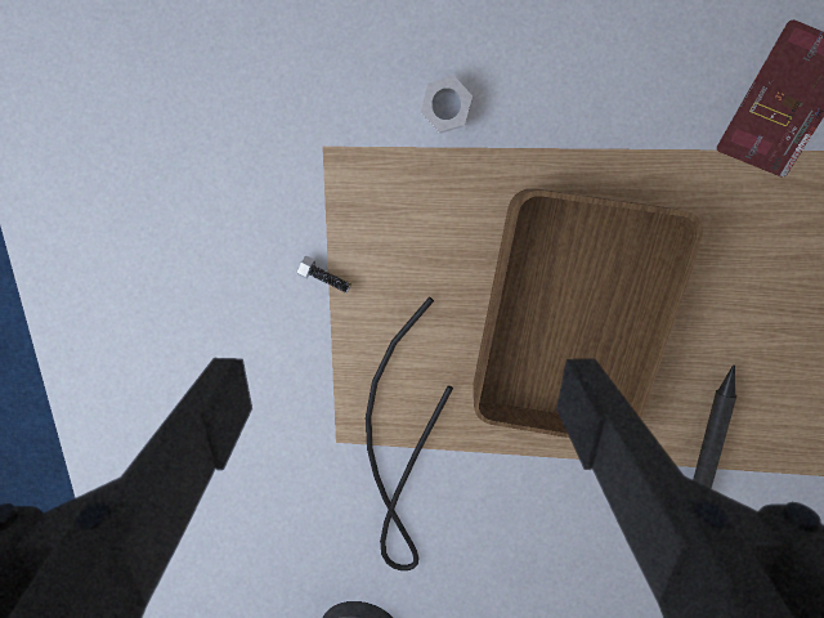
With respect to the fingers, the tray located at (580, 301) is located on the right.
The displacement from the fingertips to the nut located at (439, 89) in the end-effector frame is 23 millimetres to the right, 67 millimetres up and 244 millimetres forward.
Aiming the tool tip at the marker located at (716, 430) without moving forward requires 253 millimetres to the right and 183 millimetres down.
Relative to the jaws, the side-to-side position of the bolt located at (321, 274) is 69 millimetres to the left.
Straight-line range from the fingertips to the card located at (780, 103): 350 millimetres.
The left-right offset of the point at (655, 317) with respect to the end effector is 191 millimetres to the right.
The fingertips would draw level with the tray located at (580, 301) after a forward move of 220 millimetres.
In the photo, the point at (313, 195) is found to the left of the gripper.
